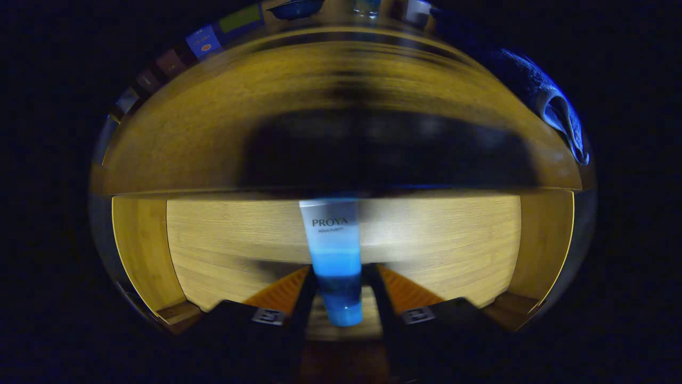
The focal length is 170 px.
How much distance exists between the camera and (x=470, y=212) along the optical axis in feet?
0.475

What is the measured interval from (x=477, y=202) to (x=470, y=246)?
0.175ft

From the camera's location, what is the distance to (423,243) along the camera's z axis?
14.7 centimetres

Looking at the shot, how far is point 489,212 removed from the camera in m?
0.144

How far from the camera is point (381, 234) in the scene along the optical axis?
0.487 ft

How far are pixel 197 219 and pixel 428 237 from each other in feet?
0.804

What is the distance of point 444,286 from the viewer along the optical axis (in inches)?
5.77

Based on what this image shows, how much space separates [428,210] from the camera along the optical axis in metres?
0.146

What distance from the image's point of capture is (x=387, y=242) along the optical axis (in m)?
0.148

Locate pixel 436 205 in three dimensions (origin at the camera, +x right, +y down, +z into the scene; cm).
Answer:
(8.4, 0.7, 14.6)

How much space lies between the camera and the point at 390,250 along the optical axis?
148 millimetres

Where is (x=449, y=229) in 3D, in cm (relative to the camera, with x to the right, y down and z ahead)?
(10.1, 3.4, 14.6)

